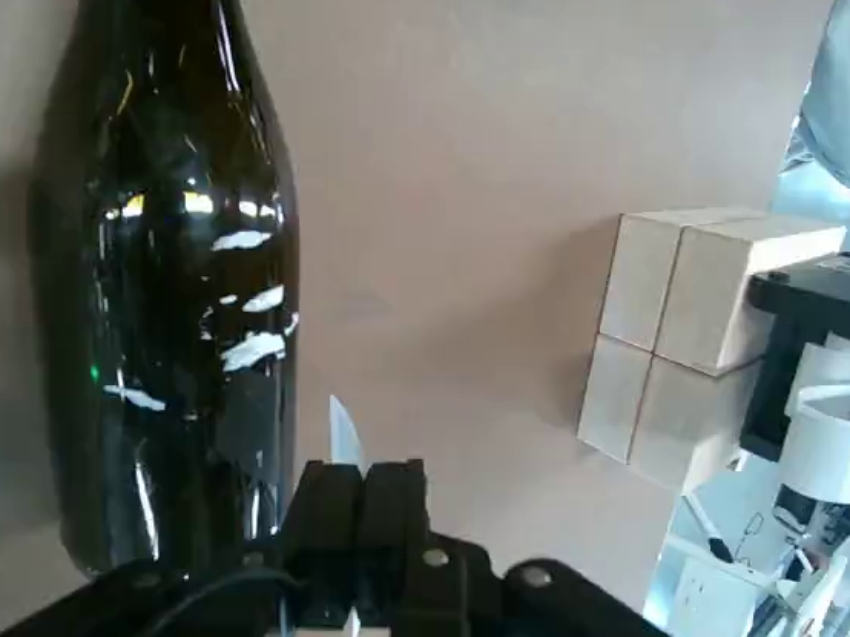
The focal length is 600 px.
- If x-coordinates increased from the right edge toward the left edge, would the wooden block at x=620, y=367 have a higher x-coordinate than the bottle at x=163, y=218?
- no
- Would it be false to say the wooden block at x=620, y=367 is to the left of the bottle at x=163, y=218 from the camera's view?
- yes
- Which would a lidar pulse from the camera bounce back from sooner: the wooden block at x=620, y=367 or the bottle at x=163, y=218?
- the bottle
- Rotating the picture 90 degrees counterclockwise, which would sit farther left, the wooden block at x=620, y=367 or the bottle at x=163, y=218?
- the bottle
